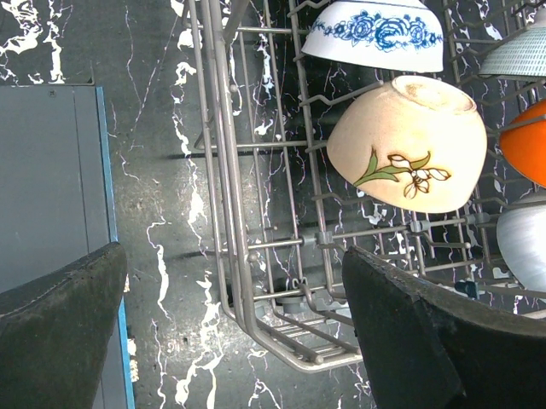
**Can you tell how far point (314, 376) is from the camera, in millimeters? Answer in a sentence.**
The z-distance from the camera to point (314, 376) is 362 millimeters.

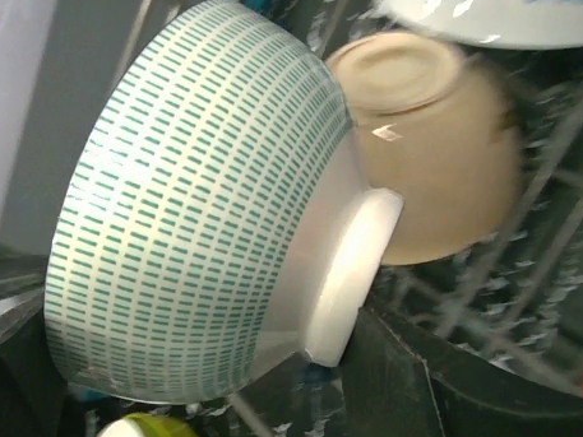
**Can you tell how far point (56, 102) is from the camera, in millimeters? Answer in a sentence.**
The z-distance from the camera to point (56, 102) is 606 millimeters.

